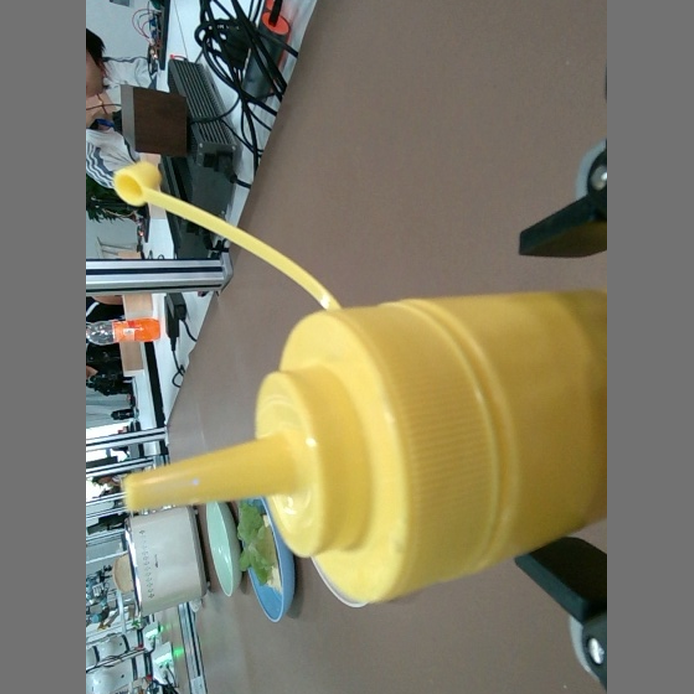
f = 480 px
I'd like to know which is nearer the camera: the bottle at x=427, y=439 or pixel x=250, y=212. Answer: bottle at x=427, y=439
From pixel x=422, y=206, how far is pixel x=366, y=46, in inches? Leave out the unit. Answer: 5.7
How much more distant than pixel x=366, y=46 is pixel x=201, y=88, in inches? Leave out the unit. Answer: 15.1
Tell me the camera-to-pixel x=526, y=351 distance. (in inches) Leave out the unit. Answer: 3.9
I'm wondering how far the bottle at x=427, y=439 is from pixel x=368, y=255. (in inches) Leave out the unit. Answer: 12.8
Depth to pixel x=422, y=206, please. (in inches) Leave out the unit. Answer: 12.8
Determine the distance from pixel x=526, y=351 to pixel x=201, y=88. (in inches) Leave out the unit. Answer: 31.9
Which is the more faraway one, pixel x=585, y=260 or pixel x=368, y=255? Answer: pixel x=368, y=255
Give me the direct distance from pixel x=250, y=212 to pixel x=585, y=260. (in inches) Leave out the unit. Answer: 20.5
